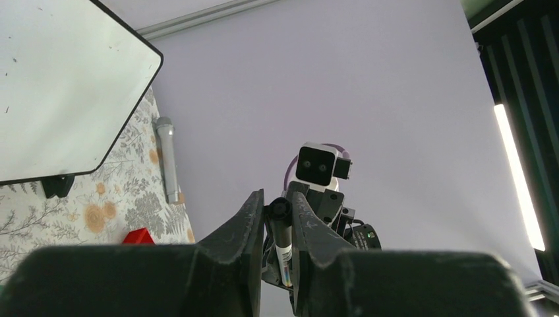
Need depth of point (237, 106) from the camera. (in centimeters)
~84.0 centimeters.
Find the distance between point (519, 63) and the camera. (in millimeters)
~1944 millimeters.
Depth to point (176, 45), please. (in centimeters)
~84.2 centimeters.
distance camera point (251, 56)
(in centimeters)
~84.2 centimeters.
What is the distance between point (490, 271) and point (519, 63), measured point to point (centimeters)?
~260.7 centimeters.
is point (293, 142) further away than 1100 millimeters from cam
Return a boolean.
False
